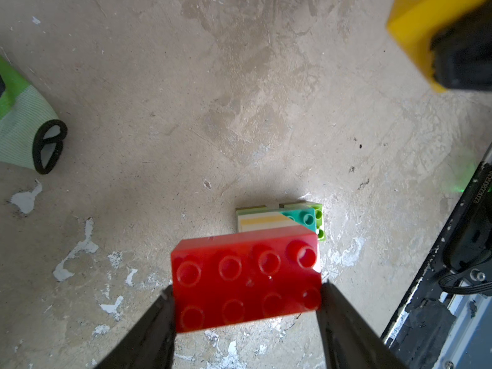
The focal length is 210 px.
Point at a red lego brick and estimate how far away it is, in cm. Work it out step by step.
Pixel: (243, 277)
Endpoints: (173, 287), (319, 268)
Apparent size = √((319 − 173)² + (287 − 268)²) = 147 px
Actual size ≈ 6.1 cm
Depth = focal length × actual size / apparent size = 210 × 6.1 / 147 = 8.7 cm
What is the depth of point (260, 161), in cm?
22.7
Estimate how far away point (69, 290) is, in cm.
20.2
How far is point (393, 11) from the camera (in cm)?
6.2
